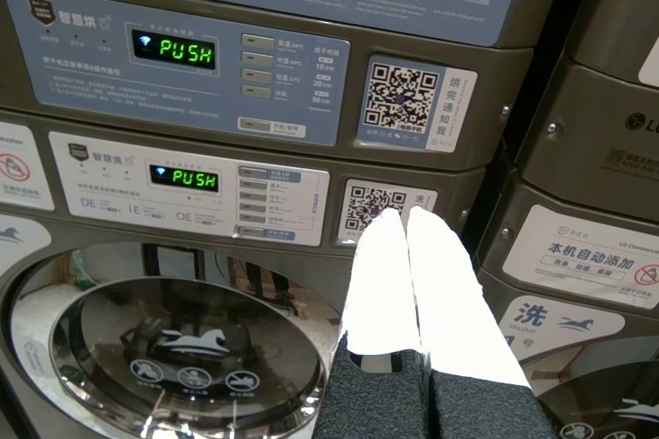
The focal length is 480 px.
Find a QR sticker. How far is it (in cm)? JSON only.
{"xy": [401, 88], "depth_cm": 44.1}
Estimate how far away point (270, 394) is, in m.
0.804
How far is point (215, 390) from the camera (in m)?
0.783
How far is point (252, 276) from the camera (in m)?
0.609
